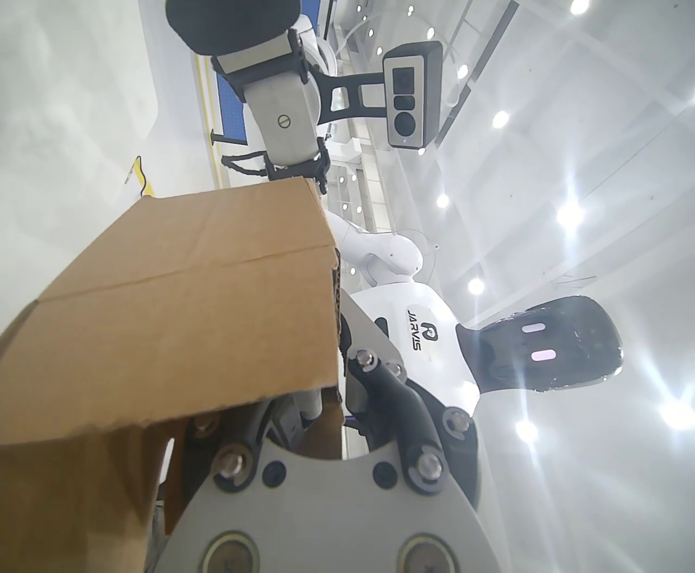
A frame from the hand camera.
- The spot at (x=578, y=85) is how far from the camera in millimeters? Roughly is fine.
- 2884 mm
- The carton at (x=179, y=320) is how far from the camera in millimeters? Roughly is fine.
- 63 mm
- The spot at (x=437, y=92) is how far from the camera in millimeters? Roughly is fine.
- 183 mm
- The spot at (x=578, y=90) is how far from the camera in millimeters? Roughly is fine.
- 2898 mm
- The spot at (x=219, y=43) is how far from the camera in millimeters? Roughly is fine.
- 119 mm
- The spot at (x=151, y=153) is how far from the camera in millimeters? Roughly is fine.
- 1668 mm
- What's the distance to the spot at (x=368, y=277) from the camera position in millimeters? Roughly is fine.
- 652 mm
